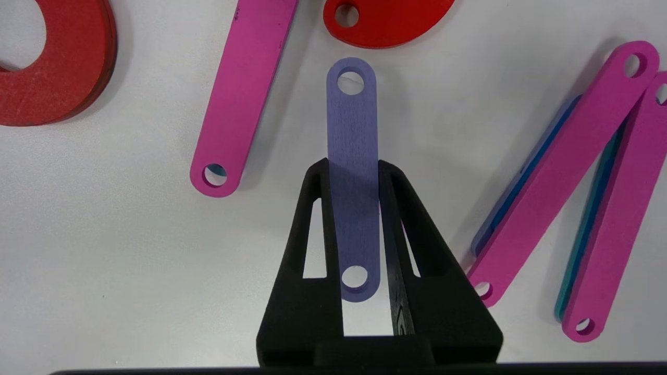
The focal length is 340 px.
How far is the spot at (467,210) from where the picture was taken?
157 millimetres
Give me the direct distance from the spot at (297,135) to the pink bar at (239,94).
29 millimetres
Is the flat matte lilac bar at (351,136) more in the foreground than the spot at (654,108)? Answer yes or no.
Yes
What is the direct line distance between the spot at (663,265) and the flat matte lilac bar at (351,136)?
183 millimetres
